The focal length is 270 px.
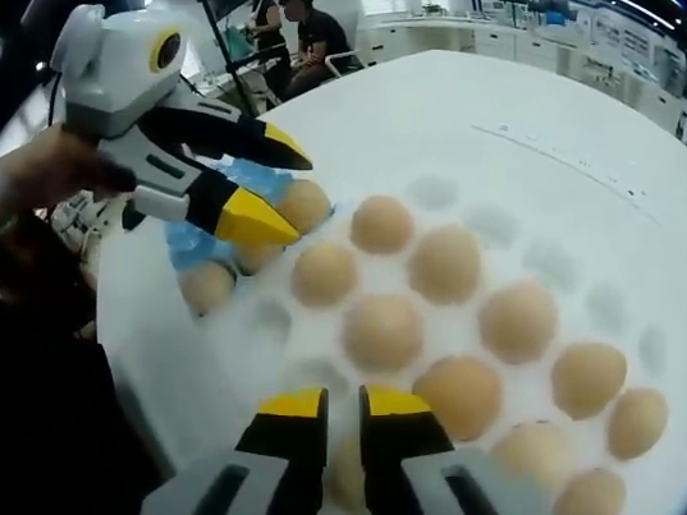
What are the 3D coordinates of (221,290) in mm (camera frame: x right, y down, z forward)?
(-86, 23, 176)

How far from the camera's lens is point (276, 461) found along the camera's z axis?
5.5 cm

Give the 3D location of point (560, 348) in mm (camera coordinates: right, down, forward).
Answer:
(115, 48, 102)

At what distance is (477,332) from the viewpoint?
0.124 m

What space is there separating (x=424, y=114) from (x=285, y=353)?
15.22 inches

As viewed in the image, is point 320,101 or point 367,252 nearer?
point 367,252

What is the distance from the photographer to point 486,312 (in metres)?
0.125

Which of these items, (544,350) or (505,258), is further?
(505,258)

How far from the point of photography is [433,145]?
0.300 metres

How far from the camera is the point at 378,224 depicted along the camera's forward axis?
171mm

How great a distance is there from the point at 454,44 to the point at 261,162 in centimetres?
374.0

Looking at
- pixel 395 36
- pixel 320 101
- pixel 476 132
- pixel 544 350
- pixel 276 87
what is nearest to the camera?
pixel 544 350

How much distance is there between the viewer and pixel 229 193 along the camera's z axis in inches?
5.21

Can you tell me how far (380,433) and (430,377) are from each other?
0.051m

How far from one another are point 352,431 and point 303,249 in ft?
0.406

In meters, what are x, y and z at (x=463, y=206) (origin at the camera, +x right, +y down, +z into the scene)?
(0.089, -0.038, 0.184)

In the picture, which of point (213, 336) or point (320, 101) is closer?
point (213, 336)

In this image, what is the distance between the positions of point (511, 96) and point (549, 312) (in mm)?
485

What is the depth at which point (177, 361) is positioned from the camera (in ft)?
0.627

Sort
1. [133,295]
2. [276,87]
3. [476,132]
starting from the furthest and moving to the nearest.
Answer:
[276,87] → [476,132] → [133,295]

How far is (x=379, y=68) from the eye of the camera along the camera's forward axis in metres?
0.628

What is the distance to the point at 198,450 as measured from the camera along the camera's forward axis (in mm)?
138

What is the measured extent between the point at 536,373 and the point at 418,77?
24.99 inches
